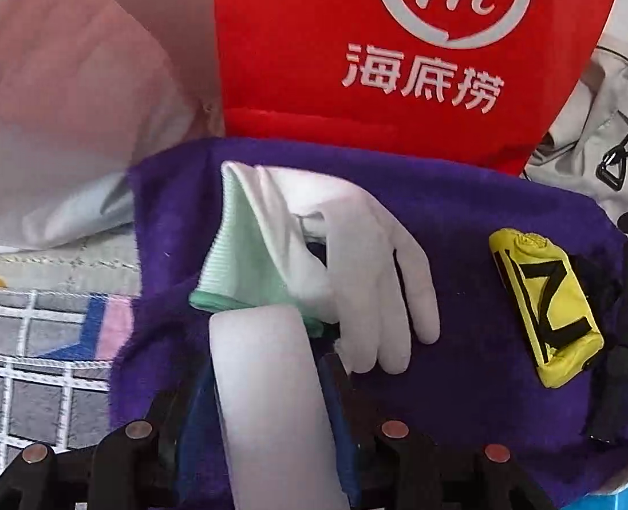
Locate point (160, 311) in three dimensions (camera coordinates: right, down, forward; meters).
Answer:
(-0.058, 0.021, 0.123)

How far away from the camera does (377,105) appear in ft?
0.618

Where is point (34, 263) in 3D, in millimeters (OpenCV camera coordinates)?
(-172, 3, 168)

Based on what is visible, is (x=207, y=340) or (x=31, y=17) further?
(x=207, y=340)

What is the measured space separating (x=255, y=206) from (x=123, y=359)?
0.081m

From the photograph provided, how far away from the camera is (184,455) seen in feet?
0.224

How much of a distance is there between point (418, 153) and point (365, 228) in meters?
0.099

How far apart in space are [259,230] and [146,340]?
0.064m

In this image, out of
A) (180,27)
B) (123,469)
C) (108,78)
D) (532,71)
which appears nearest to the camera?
(123,469)

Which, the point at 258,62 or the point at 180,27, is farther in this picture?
the point at 180,27

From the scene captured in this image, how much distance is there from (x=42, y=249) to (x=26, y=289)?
2.8 cm

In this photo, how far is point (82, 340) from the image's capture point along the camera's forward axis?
15.4 cm

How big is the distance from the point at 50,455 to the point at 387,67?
0.210 meters

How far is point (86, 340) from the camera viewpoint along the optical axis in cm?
15.5

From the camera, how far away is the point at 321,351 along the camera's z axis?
167 mm

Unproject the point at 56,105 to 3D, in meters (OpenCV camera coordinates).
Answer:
(-0.100, -0.063, 0.104)

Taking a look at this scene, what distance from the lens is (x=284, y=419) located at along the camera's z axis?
0.284 ft

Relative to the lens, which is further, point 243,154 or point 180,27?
point 180,27

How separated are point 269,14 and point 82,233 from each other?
6.07 inches

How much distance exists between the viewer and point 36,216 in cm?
13.9

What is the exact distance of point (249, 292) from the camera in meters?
0.139

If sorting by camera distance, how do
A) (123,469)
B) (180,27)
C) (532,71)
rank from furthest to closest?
(180,27) > (532,71) > (123,469)

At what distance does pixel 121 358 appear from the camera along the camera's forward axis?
118mm
